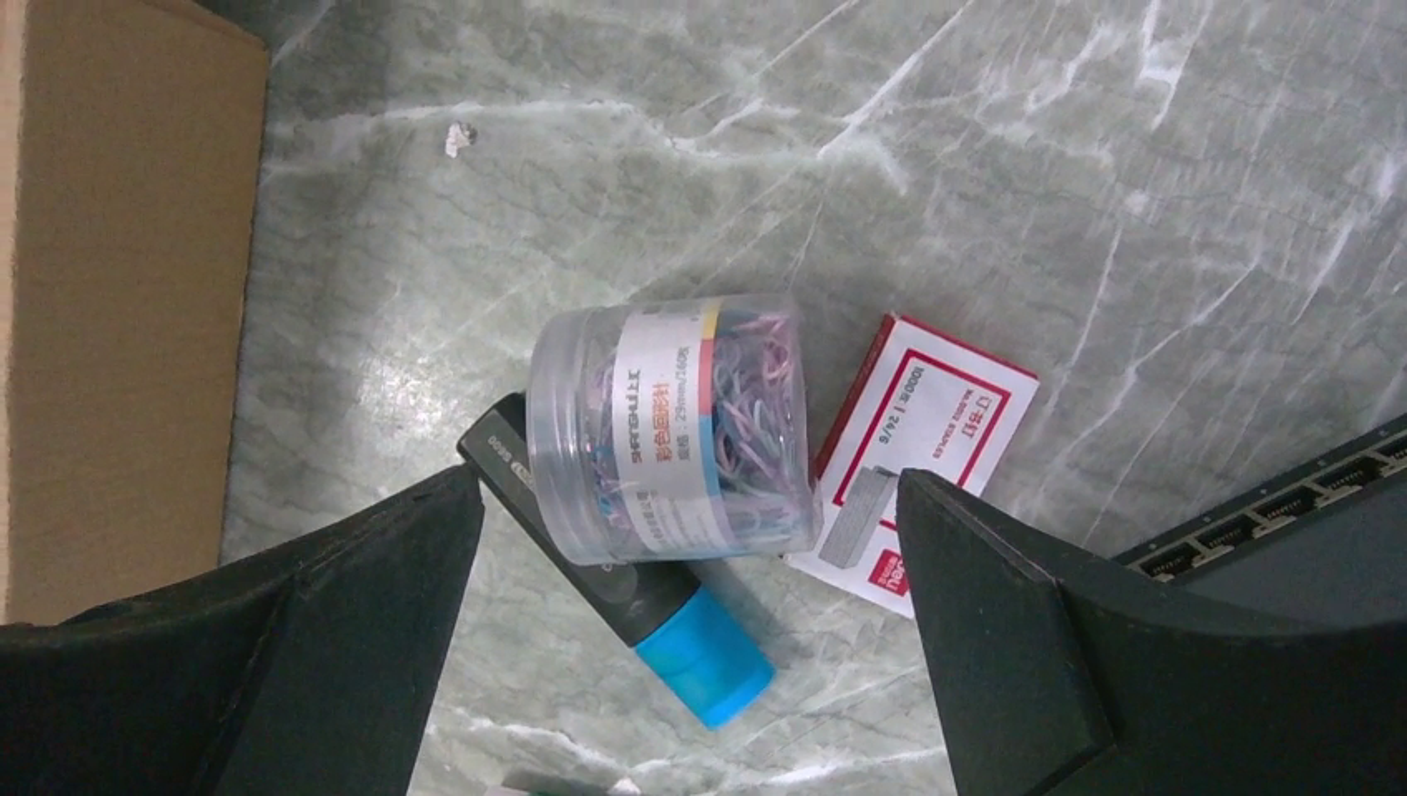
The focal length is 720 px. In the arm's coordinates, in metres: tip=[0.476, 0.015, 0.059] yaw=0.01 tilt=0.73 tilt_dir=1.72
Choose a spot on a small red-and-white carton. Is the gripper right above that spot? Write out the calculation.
Small red-and-white carton: at (934, 407)
Going straight down, the gripper lands at: (688, 484)
Error right in the image ≈ 0.055 m
Error up in the image ≈ 0.011 m
Image right, in the arm's axes = (cos(yaw), sin(yaw)) = (cos(0.01), sin(0.01)) = (1.000, 0.010)
Image up, in the arm's axes = (-sin(yaw), cos(yaw)) = (-0.010, 1.000)
Move = error right × image right + error up × image up = 0.055 × (1.000, 0.010) + 0.011 × (-0.010, 1.000) = (0.055, 0.012) m
New position = tip + move = (0.476, 0.015) + (0.055, 0.012) = (0.531, 0.027) m
Distance to move = √(0.055² + 0.012²) = 0.056 m
Lined up (within 0.02 m)? 0.056 ≥ 0.02, so no
